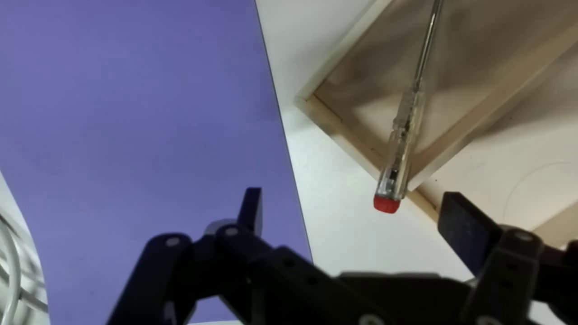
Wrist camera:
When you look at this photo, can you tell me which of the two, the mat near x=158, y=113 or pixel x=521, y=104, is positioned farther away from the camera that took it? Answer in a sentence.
Given the mat near x=158, y=113 and pixel x=521, y=104, the farther one from the lens is the mat near x=158, y=113.
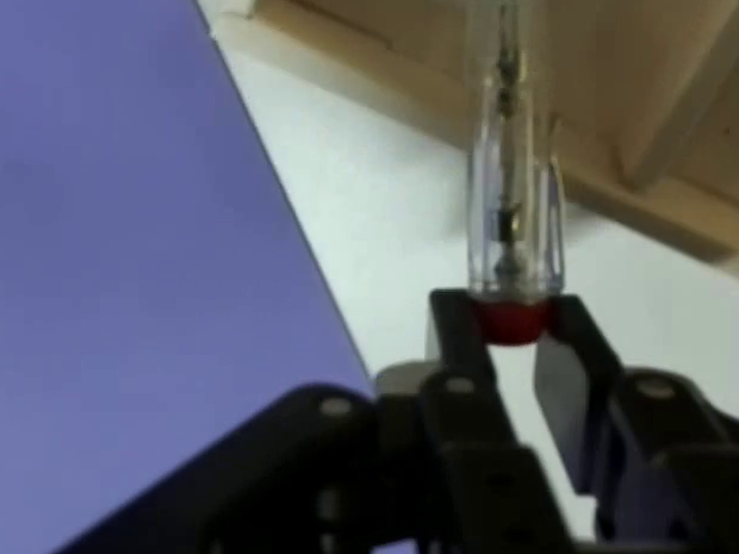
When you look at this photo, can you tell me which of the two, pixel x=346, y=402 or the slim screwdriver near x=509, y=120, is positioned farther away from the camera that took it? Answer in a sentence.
Given pixel x=346, y=402 and the slim screwdriver near x=509, y=120, the farther one from the lens is the slim screwdriver near x=509, y=120.
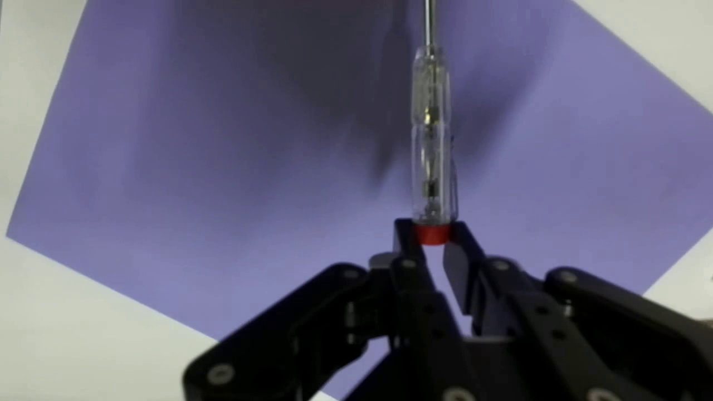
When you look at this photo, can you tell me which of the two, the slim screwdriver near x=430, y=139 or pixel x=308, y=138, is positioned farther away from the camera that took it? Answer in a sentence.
Given the slim screwdriver near x=430, y=139 and pixel x=308, y=138, the farther one from the lens is pixel x=308, y=138.
